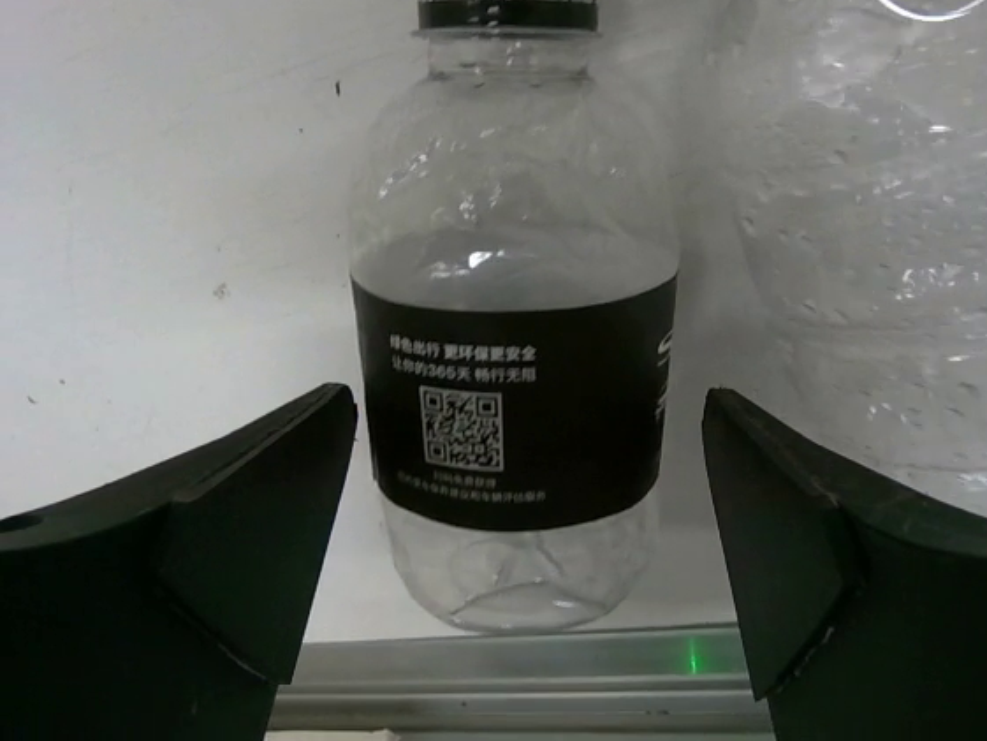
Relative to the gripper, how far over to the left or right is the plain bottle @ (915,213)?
Right: 8.1 cm
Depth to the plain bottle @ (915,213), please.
14.2 cm
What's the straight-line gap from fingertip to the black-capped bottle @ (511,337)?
4.3 cm
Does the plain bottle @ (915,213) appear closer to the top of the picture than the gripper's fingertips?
Yes
